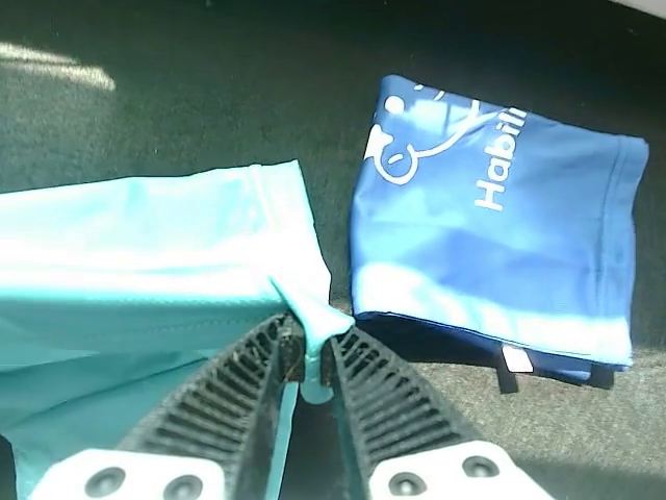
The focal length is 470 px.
Q1. How about the folded blue shirt at x=500, y=250, does it exceed 3.9 in across? Answer in JSON.
A1. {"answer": true}

Q2. Guess how far the folded blue shirt at x=500, y=250 is from the lens. Measure in inches. Answer in JSON.
A2. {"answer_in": 11.0}

